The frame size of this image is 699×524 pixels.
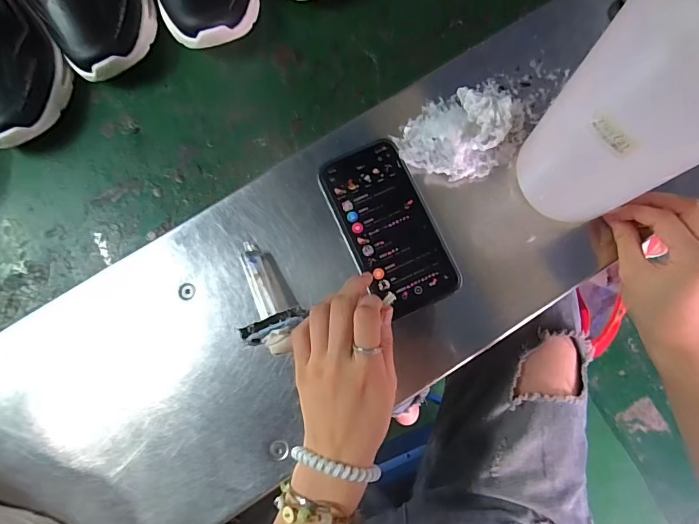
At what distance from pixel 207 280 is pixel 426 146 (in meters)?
0.226

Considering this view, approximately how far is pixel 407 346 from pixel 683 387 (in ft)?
1.427

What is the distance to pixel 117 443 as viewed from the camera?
0.365 metres

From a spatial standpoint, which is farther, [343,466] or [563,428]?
[563,428]

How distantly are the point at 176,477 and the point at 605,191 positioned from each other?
0.389 metres

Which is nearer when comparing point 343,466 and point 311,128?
point 343,466

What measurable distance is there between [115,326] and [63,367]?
0.178 ft

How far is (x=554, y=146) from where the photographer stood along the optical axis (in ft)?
0.916

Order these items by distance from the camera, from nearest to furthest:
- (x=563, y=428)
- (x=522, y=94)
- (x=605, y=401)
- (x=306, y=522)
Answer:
1. (x=306, y=522)
2. (x=522, y=94)
3. (x=563, y=428)
4. (x=605, y=401)

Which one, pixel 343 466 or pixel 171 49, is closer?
pixel 343 466

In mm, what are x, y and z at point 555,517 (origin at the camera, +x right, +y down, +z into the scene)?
(204, 252, 394)

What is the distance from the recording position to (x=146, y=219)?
422 millimetres

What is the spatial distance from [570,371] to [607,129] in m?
0.294

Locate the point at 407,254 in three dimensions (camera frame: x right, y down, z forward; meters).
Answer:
(0.050, -0.007, 0.351)

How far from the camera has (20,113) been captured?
41.2 centimetres

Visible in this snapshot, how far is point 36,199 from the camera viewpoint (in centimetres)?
43.6

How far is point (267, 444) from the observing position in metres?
0.354

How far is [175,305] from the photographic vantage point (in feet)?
1.235

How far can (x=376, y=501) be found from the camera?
17.22 inches

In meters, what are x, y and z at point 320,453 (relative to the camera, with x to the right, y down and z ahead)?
(-0.019, 0.137, 0.303)

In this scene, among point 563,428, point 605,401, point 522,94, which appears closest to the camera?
point 522,94

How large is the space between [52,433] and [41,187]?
0.231m

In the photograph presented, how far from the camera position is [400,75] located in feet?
1.372
